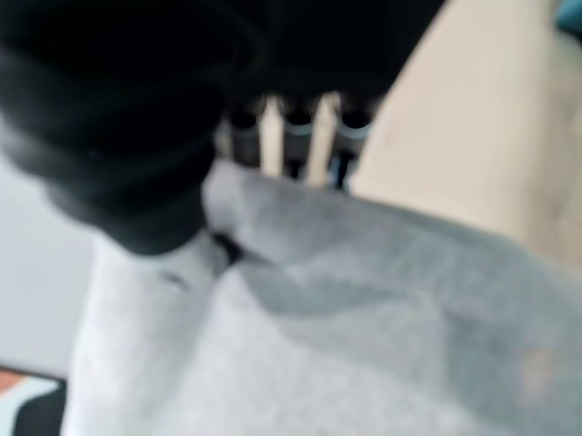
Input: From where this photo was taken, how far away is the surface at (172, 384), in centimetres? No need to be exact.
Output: approximately 10 centimeters
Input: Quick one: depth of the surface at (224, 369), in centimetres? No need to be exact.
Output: approximately 9 centimeters
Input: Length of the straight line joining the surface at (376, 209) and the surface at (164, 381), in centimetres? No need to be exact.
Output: approximately 9 centimeters
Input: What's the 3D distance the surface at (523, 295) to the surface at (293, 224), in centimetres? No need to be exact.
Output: approximately 8 centimeters
